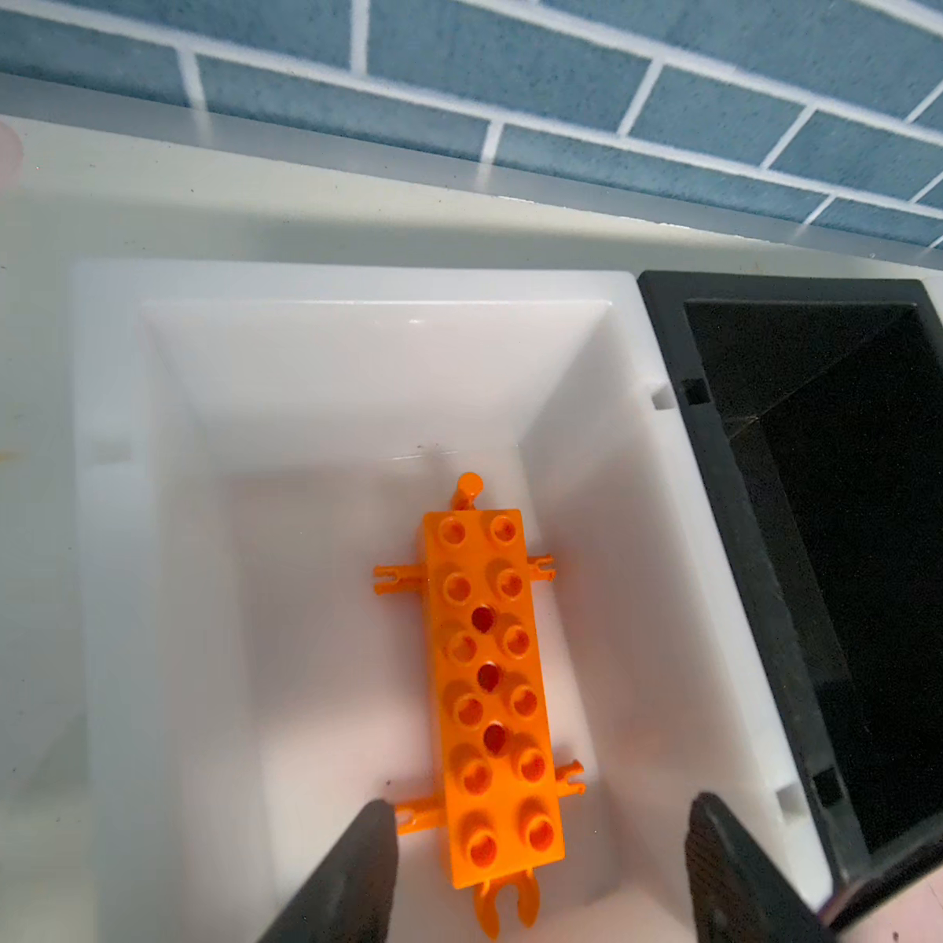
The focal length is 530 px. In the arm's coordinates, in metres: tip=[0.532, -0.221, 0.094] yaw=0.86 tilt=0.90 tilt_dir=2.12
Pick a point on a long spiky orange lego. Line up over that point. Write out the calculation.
Long spiky orange lego: at (494, 686)
Spot straight below the gripper: (471, 778)
Offset right in the image ≈ 0.006 m
Offset up in the image ≈ 0.022 m
Image right, in the arm's axes = (cos(yaw), sin(yaw)) = (cos(0.86), sin(0.86)) = (0.652, 0.758)
Image up, in the arm's axes = (-sin(yaw), cos(yaw)) = (-0.758, 0.652)
Move = offset right * image right + offset up * image up = 0.006 * (0.652, 0.758) + 0.022 * (-0.758, 0.652) = (-0.013, 0.019) m
Goal = tip + move = (0.532, -0.221) + (-0.013, 0.019) = (0.519, -0.202) m
Distance to move = sqrt((-0.013)^2 + 0.019^2) = 0.023 m
Lined up to begin with (within 0.02 m)? 0.023 >= 0.02, so no
